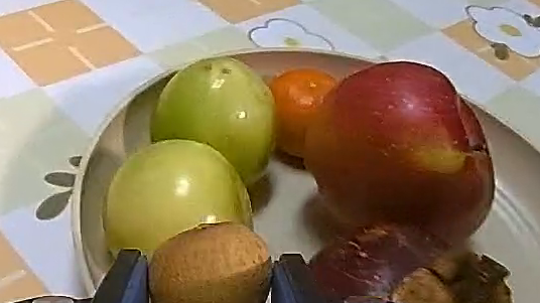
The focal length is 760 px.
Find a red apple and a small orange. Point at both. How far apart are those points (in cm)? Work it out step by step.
Red apple: pixel (396, 148), depth ≈ 22.3 cm
Small orange: pixel (295, 89), depth ≈ 28.3 cm
Gap across the image ≈ 3.0 cm
Depth gap = 28.3 − 22.3 = 6.0 cm
Distance = √(gap across the image² + depth gap²) = √(3.0² + 6.0²) = 6.7 cm
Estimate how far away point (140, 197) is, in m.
0.21
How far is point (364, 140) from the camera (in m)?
0.23
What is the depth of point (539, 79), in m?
0.39
